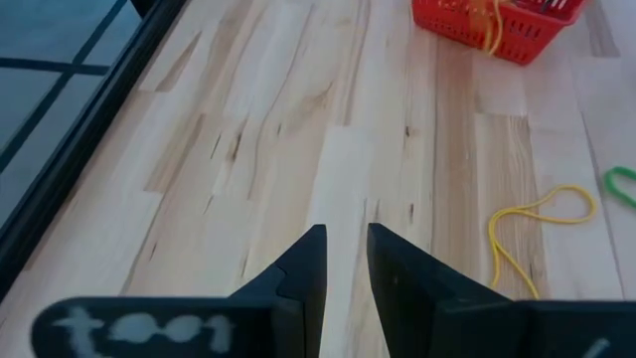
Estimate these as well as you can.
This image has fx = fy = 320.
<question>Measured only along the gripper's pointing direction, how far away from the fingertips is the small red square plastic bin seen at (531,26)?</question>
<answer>roughly 20.7 cm</answer>
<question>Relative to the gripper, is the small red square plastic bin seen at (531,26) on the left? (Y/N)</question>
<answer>N</answer>
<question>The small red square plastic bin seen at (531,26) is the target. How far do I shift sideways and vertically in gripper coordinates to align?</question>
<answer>right: 17.0 cm; up: 8.8 cm</answer>
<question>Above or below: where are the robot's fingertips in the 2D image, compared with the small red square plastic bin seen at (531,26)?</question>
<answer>below</answer>
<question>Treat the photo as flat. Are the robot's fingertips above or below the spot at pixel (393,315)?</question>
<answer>above</answer>
